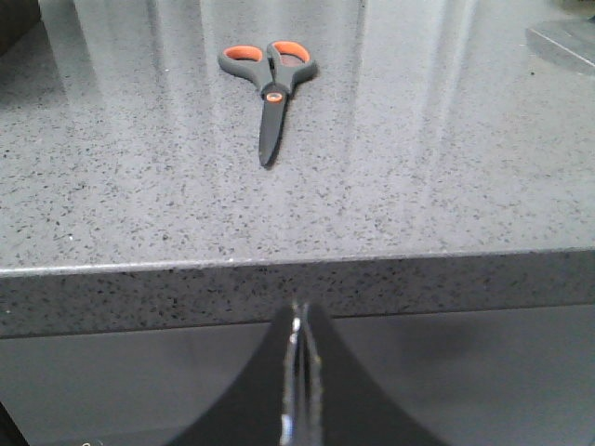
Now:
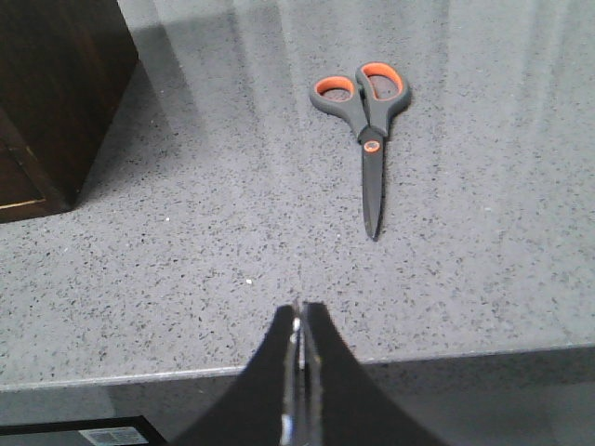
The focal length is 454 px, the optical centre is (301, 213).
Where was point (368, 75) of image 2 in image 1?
[278, 50]
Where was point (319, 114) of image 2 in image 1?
[226, 75]
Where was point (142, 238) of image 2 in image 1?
[5, 154]
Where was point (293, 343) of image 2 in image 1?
on the gripper
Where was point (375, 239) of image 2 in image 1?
[268, 168]
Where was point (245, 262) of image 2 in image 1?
[123, 179]
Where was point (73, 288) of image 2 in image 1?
out of view
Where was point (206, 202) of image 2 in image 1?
[89, 129]
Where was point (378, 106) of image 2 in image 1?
[285, 69]
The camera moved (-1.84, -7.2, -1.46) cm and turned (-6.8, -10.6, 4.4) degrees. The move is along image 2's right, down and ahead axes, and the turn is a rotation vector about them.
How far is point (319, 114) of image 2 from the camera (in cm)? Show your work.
Match in image 1: (226, 75)
Lens distortion: small
Corrected for the turn = (226, 75) rotated by (6.8, 10.6, -4.4) degrees = (297, 20)
Disparity in y = 20 - 114 = -94 px
Pixels from centre = 20 - 213 = -193 px
Depth = (focal length · move down - pixels from centre · move ahead) / disparity = (454 · (-7.2) - (-193) · (-1.46)) / (-94) = (-3268.8 - 281.78) / (-94) = -3550.58 / (-94) = 37.8 cm
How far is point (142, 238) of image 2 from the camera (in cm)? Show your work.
Match in image 1: (5, 154)
Lens distortion: small
Corrected for the turn = (5, 154) rotated by (6.8, 10.6, -4.4) degrees = (104, 125)
Disparity in y = 125 - 238 = -113 px
Pixels from centre = 125 - 213 = -88 px
Depth = (focal length · move down - pixels from centre · move ahead) / disparity = (454 · (-7.2) - (-88) · (-1.46)) / (-113) = (-3268.8 - 128.48) / (-113) = -3397.28 / (-113) = 30.1 cm
